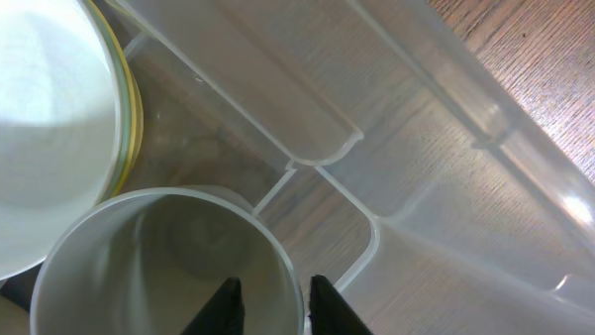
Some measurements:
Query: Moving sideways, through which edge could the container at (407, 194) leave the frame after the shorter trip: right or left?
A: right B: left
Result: A: right
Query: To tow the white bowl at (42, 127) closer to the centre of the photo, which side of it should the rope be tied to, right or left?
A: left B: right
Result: B: right
